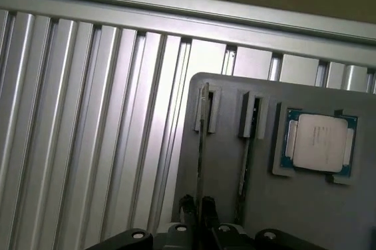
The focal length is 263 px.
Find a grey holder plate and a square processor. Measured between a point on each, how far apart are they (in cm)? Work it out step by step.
Grey holder plate: pixel (281, 213), depth ≈ 21.4 cm
Square processor: pixel (319, 141), depth ≈ 20.2 cm
Offset across the image ≈ 6.4 cm
Depth offset = 21.4 - 20.2 = 1.2 cm
Distance = √(offset across the image² + depth offset²) = √(6.4² + 1.2²) = 6.5 cm
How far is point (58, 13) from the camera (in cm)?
23.6
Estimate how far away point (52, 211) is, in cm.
22.9
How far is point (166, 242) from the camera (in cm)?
9.6
